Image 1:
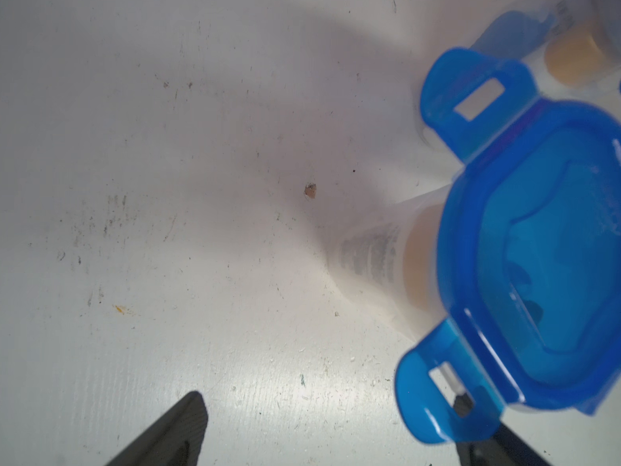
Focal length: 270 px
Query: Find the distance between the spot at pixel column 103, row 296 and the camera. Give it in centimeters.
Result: The estimated depth of the spot at pixel column 103, row 296 from the camera is 17.4 cm.
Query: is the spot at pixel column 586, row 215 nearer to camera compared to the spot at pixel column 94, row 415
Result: yes
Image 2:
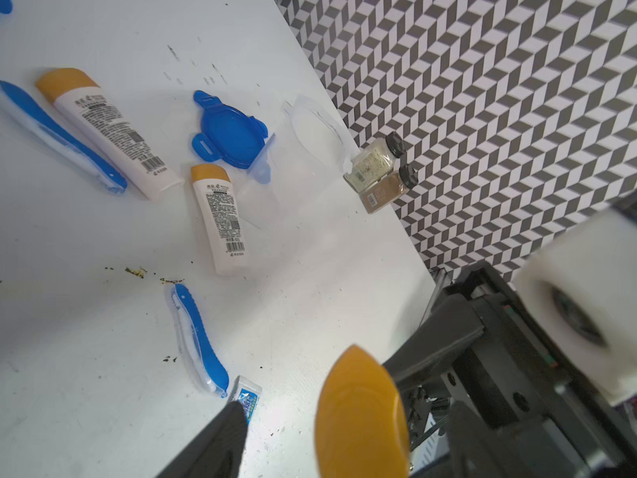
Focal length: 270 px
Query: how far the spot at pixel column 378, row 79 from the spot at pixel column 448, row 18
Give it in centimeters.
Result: The vector from the spot at pixel column 378, row 79 to the spot at pixel column 448, row 18 has a length of 15.2 cm.
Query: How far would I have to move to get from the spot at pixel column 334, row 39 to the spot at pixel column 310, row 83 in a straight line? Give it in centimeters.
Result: The direct distance between the spot at pixel column 334, row 39 and the spot at pixel column 310, row 83 works out to 11.5 cm.
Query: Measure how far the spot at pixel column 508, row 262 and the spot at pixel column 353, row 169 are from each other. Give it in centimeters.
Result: The spot at pixel column 353, row 169 lies at a distance from the spot at pixel column 508, row 262 of about 41.0 cm.
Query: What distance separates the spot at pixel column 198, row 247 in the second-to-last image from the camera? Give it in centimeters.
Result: The camera is separated from the spot at pixel column 198, row 247 in the second-to-last image by 18.9 cm.
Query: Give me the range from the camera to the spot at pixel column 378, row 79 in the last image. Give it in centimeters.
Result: The distance from the camera to the spot at pixel column 378, row 79 in the last image is 59.4 cm.
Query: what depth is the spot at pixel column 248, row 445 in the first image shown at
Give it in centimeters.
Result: From where the picture was taken, the spot at pixel column 248, row 445 in the first image shown is about 19.1 cm away.
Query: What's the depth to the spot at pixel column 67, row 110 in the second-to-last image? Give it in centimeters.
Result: The distance between the camera and the spot at pixel column 67, row 110 in the second-to-last image comes out to 17.5 cm.
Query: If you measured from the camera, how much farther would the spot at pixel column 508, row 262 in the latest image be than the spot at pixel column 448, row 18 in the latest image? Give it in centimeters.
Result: The difference in camera distance, the spot at pixel column 508, row 262 in the latest image minus the spot at pixel column 448, row 18 in the latest image, is 9.4 cm.
